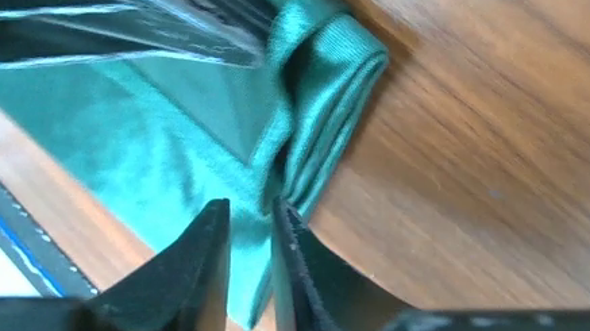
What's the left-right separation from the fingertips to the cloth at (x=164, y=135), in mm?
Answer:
Left 34 mm.
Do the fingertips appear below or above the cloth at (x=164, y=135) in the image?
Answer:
Below.
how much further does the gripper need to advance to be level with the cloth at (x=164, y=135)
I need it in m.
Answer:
0.06 m.
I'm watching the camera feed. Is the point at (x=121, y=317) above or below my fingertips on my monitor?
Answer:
Below.
